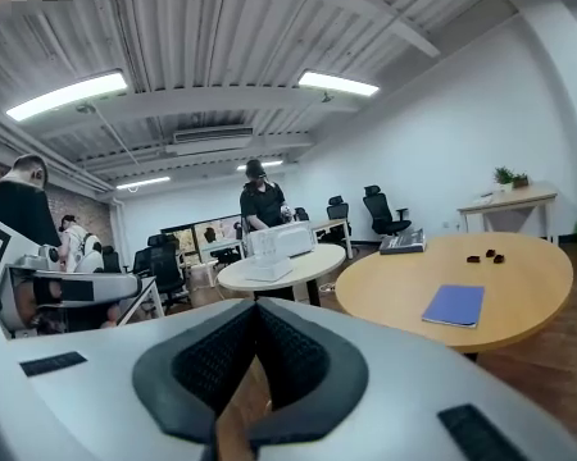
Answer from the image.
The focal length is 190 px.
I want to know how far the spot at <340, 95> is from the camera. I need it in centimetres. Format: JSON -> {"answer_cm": 307.9}
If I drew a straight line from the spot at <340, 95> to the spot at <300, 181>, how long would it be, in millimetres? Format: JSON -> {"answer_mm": 3031}
